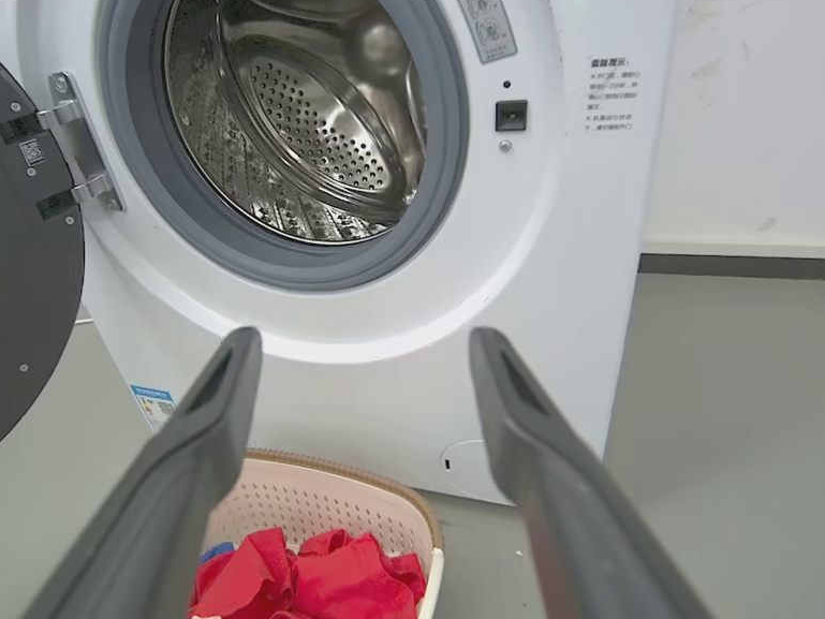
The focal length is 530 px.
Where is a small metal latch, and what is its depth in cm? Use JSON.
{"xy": [61, 118], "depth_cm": 50.4}
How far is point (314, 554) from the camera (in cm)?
58.7
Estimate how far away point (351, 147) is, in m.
0.85
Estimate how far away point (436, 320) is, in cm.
51.8
